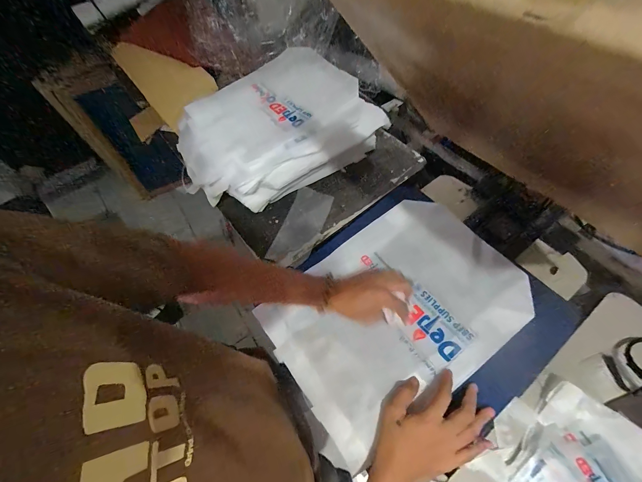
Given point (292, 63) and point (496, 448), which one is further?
point (292, 63)

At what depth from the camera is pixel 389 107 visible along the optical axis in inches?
38.98

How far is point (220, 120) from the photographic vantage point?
737 millimetres

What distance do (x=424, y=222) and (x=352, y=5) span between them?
2.137 ft

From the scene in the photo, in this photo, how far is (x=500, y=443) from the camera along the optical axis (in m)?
0.499

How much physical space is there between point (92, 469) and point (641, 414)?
0.767 metres

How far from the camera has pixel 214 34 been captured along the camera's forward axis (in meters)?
0.876

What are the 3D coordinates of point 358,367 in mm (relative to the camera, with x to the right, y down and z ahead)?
(60, 204, 468)

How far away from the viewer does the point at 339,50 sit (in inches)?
35.20

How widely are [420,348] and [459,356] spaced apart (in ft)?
0.191

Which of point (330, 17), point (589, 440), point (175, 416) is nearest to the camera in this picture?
point (175, 416)

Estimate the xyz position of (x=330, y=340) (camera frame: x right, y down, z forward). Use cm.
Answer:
(1.6, 16.8, 49.0)

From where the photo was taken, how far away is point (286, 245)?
732mm

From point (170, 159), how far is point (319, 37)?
562 millimetres

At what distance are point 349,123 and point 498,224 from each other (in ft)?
1.393

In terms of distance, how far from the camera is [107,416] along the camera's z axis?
0.601ft

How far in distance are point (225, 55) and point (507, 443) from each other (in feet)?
3.780

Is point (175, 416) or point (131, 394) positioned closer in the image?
point (131, 394)

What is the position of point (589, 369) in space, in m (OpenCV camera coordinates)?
(0.501, 0.240, 0.542)

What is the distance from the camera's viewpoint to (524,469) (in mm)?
469

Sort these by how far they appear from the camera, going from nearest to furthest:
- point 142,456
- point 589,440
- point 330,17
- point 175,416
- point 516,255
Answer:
point 142,456
point 175,416
point 589,440
point 516,255
point 330,17

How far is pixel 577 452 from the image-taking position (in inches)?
18.29

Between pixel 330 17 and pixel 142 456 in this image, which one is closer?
pixel 142 456
